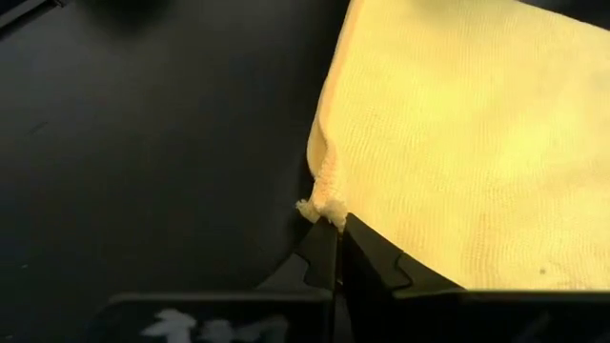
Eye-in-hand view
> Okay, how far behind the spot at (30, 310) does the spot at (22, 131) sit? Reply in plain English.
From the viewpoint, the spot at (22, 131) is farther than the spot at (30, 310) by approximately 0.9 inches.
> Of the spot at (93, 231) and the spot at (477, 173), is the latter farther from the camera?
yes
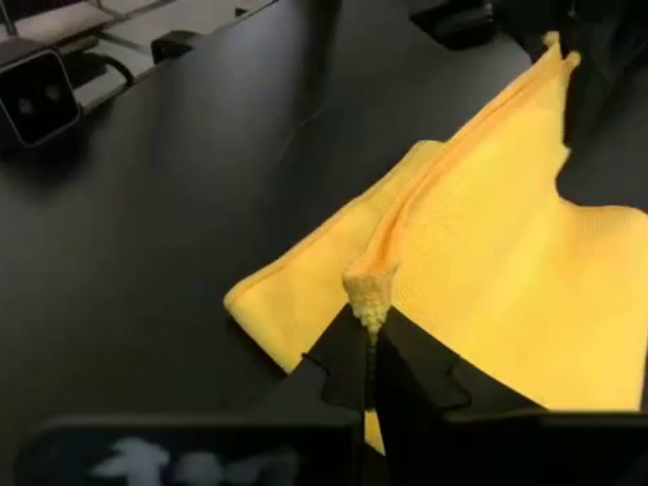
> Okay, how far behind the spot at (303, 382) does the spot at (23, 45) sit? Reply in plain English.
From the viewpoint, the spot at (23, 45) is farther than the spot at (303, 382) by approximately 6.6 inches.
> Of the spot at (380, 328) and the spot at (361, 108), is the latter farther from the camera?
yes
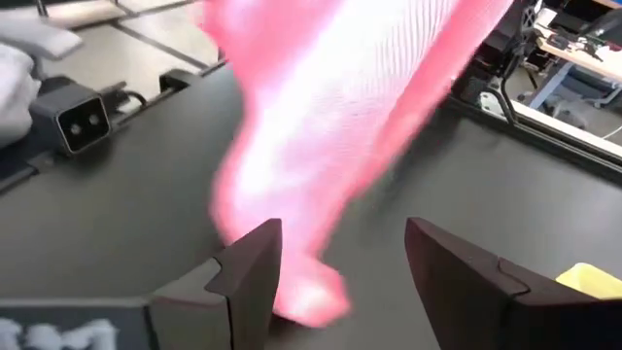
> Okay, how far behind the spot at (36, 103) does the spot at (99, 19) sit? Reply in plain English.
From the viewpoint, the spot at (99, 19) is farther than the spot at (36, 103) by approximately 74.8 inches.
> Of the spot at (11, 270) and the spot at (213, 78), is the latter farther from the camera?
yes
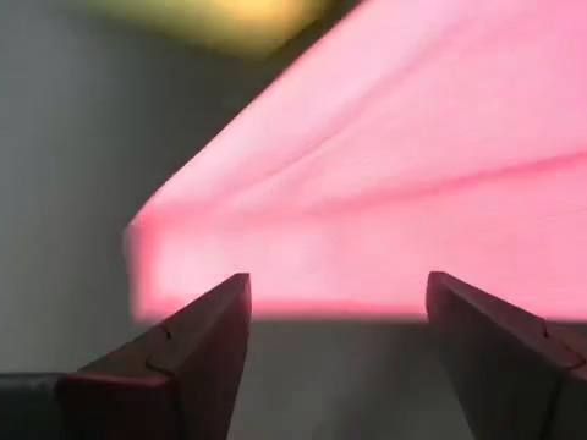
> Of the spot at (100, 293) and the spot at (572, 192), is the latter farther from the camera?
no
